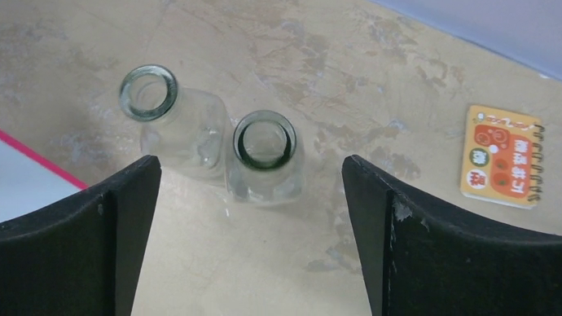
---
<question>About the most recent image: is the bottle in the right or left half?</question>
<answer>left</answer>
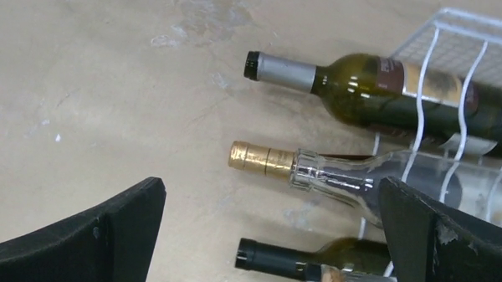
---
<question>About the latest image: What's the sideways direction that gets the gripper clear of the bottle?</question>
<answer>left</answer>
